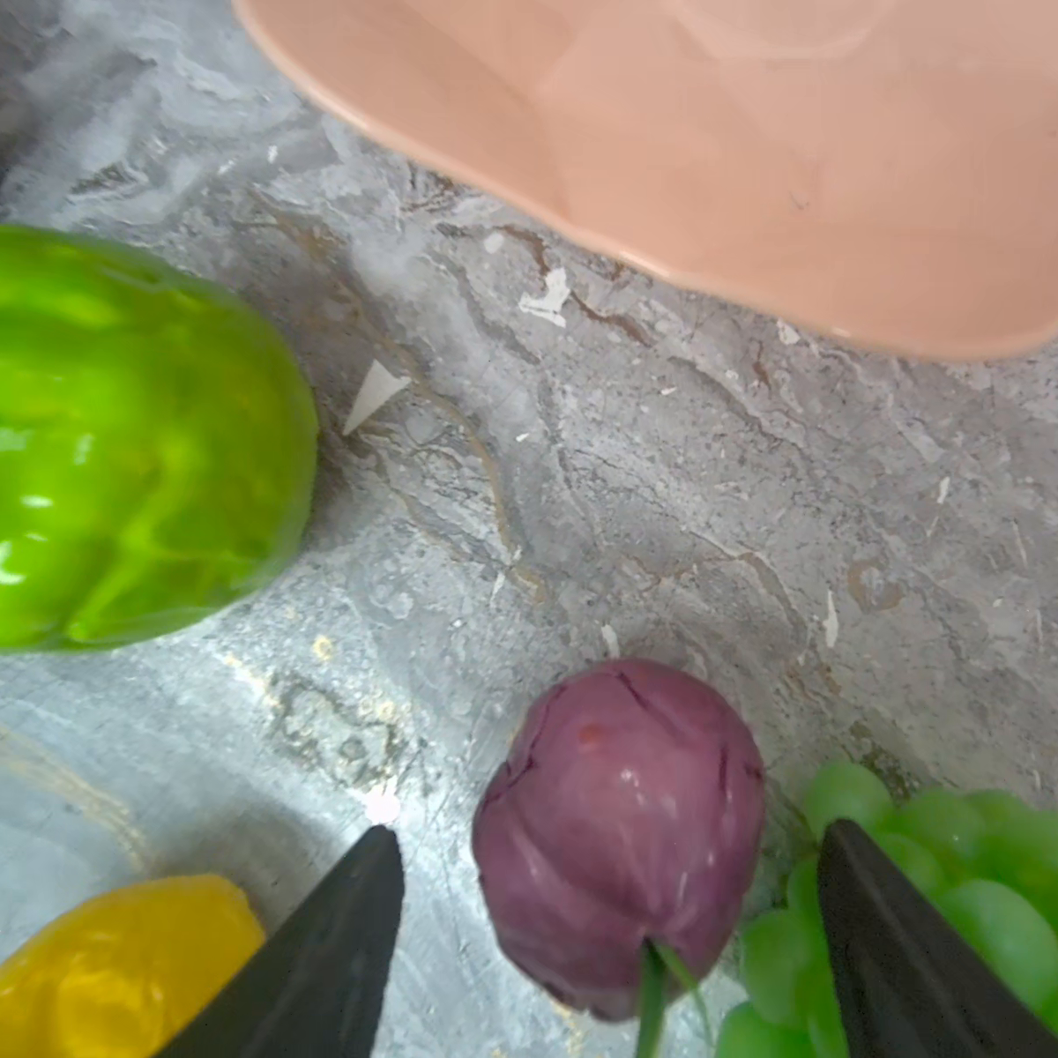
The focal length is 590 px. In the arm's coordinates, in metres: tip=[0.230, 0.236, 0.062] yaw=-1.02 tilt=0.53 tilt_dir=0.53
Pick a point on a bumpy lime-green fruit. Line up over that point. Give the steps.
Bumpy lime-green fruit: at (62, 420)
Spot straight below the gripper: (598, 752)
Error right in the image ≈ -0.073 m
Error up in the image ≈ 0.063 m
Image right, in the arm's axes = (cos(yaw), sin(yaw)) = (cos(-1.02), sin(-1.02)) = (0.523, -0.852)
Image up, in the arm's axes = (-sin(yaw), cos(yaw)) = (0.852, 0.523)
Move = error right × image right + error up × image up = -0.073 × (0.523, -0.852) + 0.063 × (0.852, 0.523) = (0.015, 0.095) m
Target = tip + move = (0.230, 0.236) + (0.015, 0.095) = (0.245, 0.331) m
Length of the move = √(0.015² + 0.095²) = 0.096 m
Lined up before the move (within 0.02 m)? 0.096 ≥ 0.02, so no
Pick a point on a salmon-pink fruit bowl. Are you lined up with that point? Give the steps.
Salmon-pink fruit bowl: at (815, 137)
Spot straight below the gripper: (598, 752)
Error right in the image ≈ 0.051 m
Error up in the image ≈ 0.134 m
Image right, in the arm's axes = (cos(yaw), sin(yaw)) = (cos(-1.02), sin(-1.02)) = (0.523, -0.852)
Image up, in the arm's axes = (-sin(yaw), cos(yaw)) = (0.852, 0.523)
Move = error right × image right + error up × image up = 0.051 × (0.523, -0.852) + 0.134 × (0.852, 0.523) = (0.141, 0.027) m
Target = tip + move = (0.230, 0.236) + (0.141, 0.027) = (0.371, 0.263) m
Length of the move = √(0.141² + 0.027²) = 0.144 m
Lined up (within 0.02 m)? 0.144 ≥ 0.02, so no
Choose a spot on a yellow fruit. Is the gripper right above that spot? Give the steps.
Yellow fruit: at (132, 960)
Spot straight below the gripper: (598, 752)
Error right in the image ≈ -0.085 m
Error up in the image ≈ -0.024 m
Image right, in the arm's axes = (cos(yaw), sin(yaw)) = (cos(-1.02), sin(-1.02)) = (0.523, -0.852)
Image up, in the arm's axes = (-sin(yaw), cos(yaw)) = (0.852, 0.523)
Move = error right × image right + error up × image up = -0.085 × (0.523, -0.852) + (-0.024) × (0.852, 0.523) = (-0.065, 0.060) m
Target = tip + move = (0.230, 0.236) + (-0.065, 0.060) = (0.165, 0.296) m
Length of the move = √((-0.065)² + 0.060²) = 0.088 m
Lined up (within 0.02 m)? 0.088 ≥ 0.02, so no
